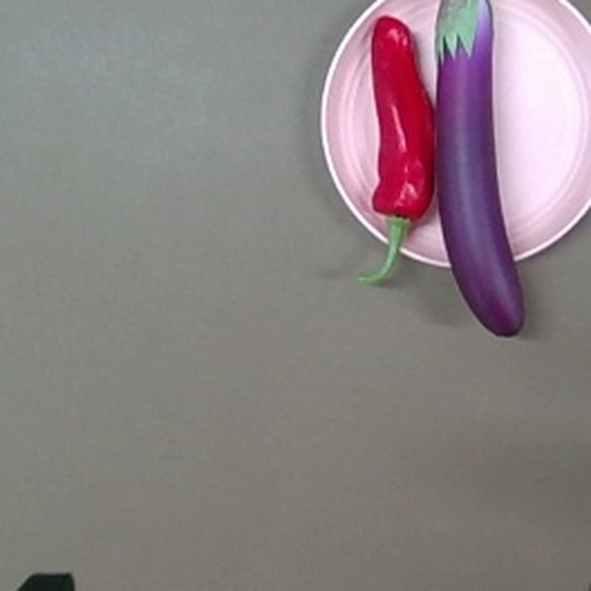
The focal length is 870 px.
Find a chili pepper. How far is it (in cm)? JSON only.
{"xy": [404, 195], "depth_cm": 57.8}
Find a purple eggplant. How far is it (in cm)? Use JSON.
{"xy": [466, 184], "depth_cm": 55.1}
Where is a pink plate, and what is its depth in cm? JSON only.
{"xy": [556, 92], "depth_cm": 59.4}
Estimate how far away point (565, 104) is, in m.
0.594
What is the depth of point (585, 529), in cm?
63.2
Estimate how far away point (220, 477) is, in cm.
64.0
